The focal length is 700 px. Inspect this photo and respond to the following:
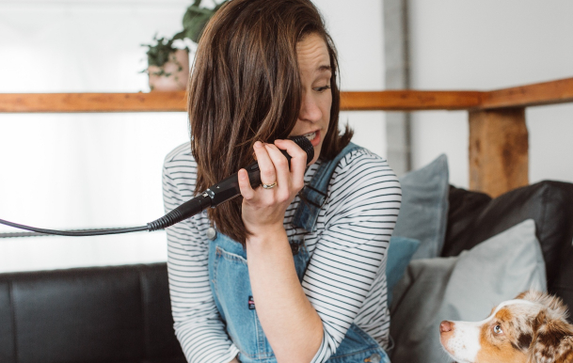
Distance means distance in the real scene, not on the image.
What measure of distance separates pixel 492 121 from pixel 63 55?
6915 mm

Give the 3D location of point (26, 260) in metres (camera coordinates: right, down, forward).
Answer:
(-2.49, 0.77, 7.00)

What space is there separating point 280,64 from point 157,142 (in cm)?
720

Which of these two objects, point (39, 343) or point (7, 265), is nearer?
point (39, 343)

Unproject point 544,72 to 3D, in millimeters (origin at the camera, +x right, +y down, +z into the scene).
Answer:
(1396, -592, 3679)

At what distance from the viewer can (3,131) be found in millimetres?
7555

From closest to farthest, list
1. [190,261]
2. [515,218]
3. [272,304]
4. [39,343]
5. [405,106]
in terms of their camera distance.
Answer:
1. [272,304]
2. [190,261]
3. [515,218]
4. [39,343]
5. [405,106]

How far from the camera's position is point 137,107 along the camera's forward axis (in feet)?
7.29

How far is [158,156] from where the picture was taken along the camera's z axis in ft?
26.6

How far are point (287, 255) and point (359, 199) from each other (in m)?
0.16

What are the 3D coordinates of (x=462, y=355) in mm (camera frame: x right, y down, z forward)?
(283, 280, 1091)

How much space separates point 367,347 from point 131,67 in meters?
7.79

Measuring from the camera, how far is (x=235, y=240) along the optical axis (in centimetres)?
116

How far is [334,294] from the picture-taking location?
3.60 ft

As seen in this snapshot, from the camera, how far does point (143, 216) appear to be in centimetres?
835

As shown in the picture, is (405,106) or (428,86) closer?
(405,106)

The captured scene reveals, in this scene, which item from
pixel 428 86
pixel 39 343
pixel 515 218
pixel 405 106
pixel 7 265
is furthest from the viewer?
pixel 7 265

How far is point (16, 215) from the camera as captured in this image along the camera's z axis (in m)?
7.47

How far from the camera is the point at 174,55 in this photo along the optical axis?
2.62 metres

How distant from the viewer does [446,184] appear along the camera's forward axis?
1.93m

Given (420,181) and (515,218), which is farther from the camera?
(420,181)

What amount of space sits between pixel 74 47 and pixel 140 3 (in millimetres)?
933

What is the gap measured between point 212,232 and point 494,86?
333 centimetres
